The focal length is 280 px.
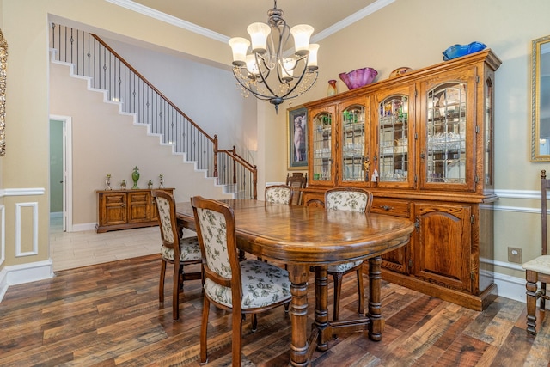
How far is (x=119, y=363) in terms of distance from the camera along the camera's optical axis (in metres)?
1.56

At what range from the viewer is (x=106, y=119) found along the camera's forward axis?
5520 mm

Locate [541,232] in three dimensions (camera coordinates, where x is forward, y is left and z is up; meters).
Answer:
(2.17, -2.06, -0.38)

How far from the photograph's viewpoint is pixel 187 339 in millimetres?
1800

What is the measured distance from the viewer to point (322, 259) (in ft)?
4.09

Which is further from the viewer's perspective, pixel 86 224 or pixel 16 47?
pixel 86 224

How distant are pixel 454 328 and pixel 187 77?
7378mm

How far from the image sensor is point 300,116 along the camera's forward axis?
4.36 m

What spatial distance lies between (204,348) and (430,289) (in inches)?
76.8

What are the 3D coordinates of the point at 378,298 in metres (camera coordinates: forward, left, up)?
(1.81, -0.67, -0.74)

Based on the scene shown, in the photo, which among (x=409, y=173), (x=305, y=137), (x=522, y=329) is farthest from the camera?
(x=305, y=137)

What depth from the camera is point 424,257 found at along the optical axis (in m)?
2.50

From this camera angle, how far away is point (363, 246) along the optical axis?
1311 millimetres

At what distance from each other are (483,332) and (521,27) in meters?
2.41

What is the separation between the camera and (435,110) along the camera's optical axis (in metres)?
2.52

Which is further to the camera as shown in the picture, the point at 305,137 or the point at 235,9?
the point at 305,137

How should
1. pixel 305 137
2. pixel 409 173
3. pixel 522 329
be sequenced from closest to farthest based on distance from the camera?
pixel 522 329, pixel 409 173, pixel 305 137

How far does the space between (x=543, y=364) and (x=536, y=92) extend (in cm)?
195

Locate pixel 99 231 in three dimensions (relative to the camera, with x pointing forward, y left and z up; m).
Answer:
(5.04, 3.15, -0.86)

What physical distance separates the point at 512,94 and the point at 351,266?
2043 mm

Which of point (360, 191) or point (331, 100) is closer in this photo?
point (360, 191)

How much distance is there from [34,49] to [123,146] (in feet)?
10.1

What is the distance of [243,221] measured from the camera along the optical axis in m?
1.83
